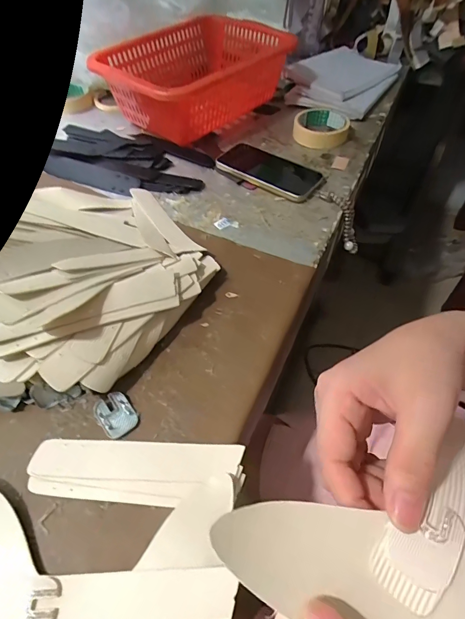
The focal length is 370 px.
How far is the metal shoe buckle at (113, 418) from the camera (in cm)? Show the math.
Edges: (104, 396), (128, 433)
True span ~ 4.0 cm
Span in the image = sqrt((128 - 104)**2 + (433 - 396)**2) = 44 px
Depth = focal length * true span / span in the image = 370 * 4.0 / 44 = 33.6 cm
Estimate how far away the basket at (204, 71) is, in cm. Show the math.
Edges: (116, 103), (297, 41)
True span ~ 34.1 cm
Span in the image = sqrt((297 - 116)**2 + (103 - 41)**2) = 191 px
Depth = focal length * true span / span in the image = 370 * 34.1 / 191 = 66.1 cm
